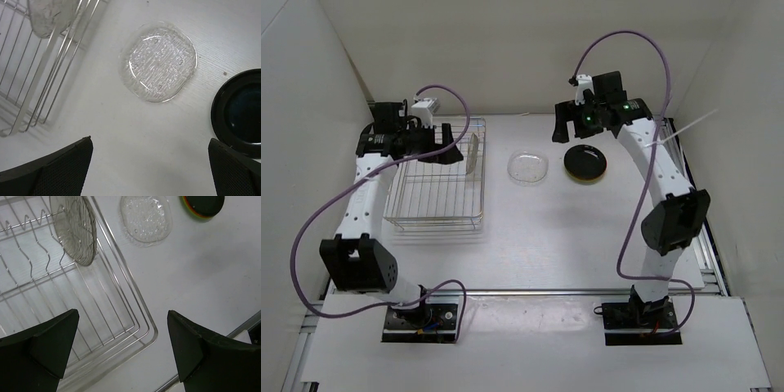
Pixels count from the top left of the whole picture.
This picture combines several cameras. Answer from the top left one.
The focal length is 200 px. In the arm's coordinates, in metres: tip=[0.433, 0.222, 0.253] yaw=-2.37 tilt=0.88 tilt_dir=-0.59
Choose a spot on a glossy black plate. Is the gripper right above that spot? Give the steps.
Glossy black plate: at (259, 112)
Going straight down, the gripper lands at: (184, 124)
Error right in the picture ≈ 0.128 m
Error up in the picture ≈ 0.025 m
Picture right, in the arm's axes = (cos(yaw), sin(yaw)) = (cos(-2.37), sin(-2.37)) = (-0.717, -0.697)
Picture up, in the arm's axes = (-sin(yaw), cos(yaw)) = (0.697, -0.717)
Move = error right × picture right + error up × picture up = 0.128 × (-0.717, -0.697) + 0.025 × (0.697, -0.717) = (-0.074, -0.107) m
Goal = tip + move = (0.433, 0.222) + (-0.074, -0.107) = (0.359, 0.115) m
Distance to move = √((-0.074)² + (-0.107)²) = 0.130 m
Lined up (within 0.02 m)? 0.130 ≥ 0.02, so no
